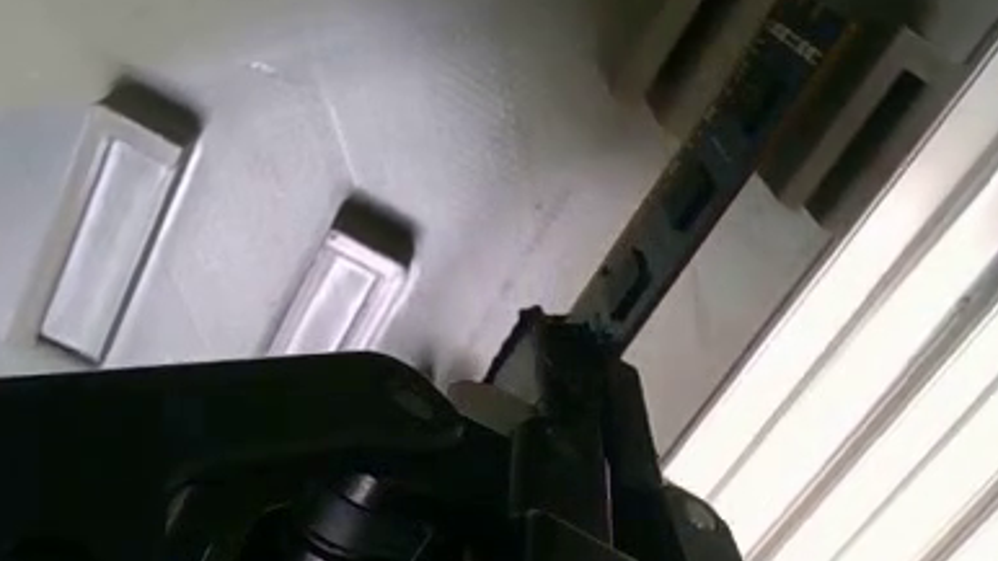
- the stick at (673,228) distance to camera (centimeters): 15.4
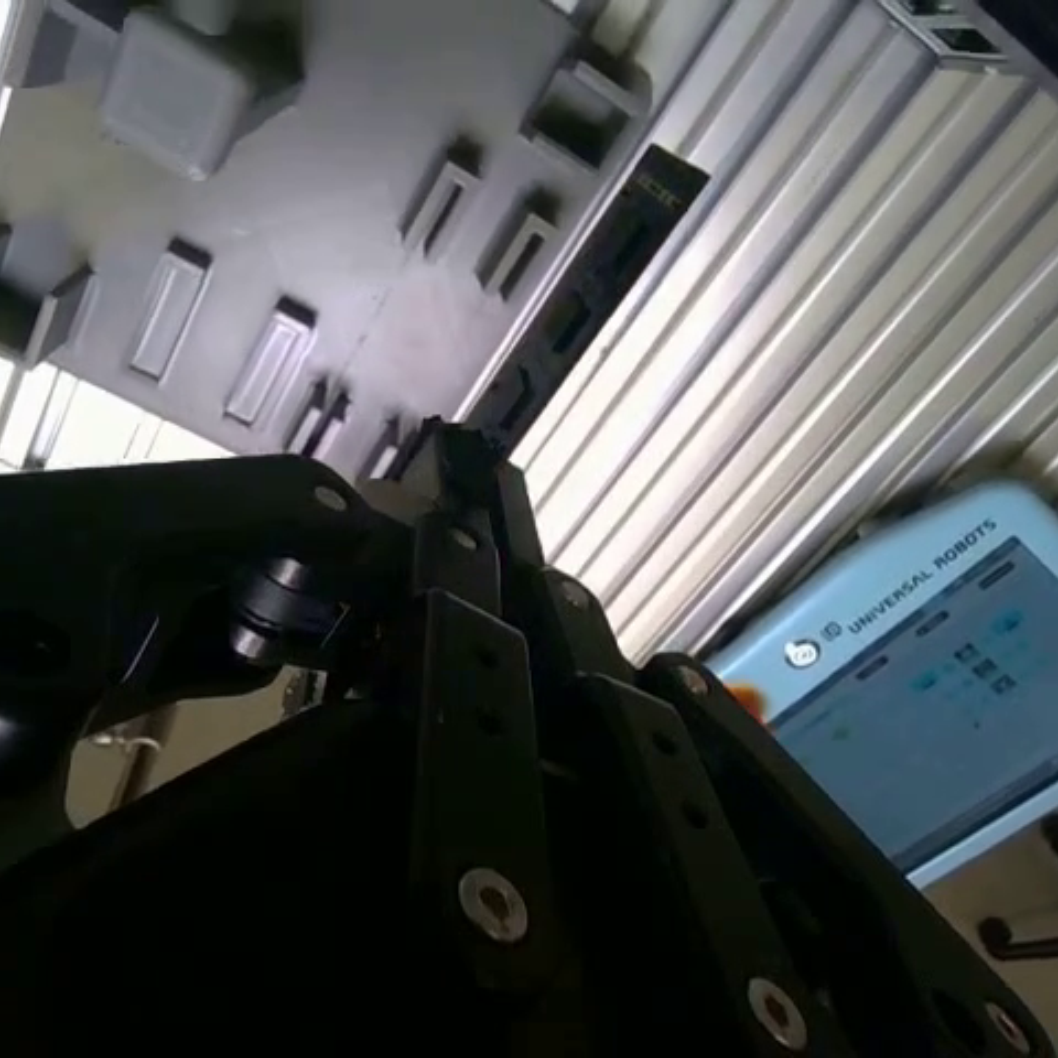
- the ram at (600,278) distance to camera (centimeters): 14.5
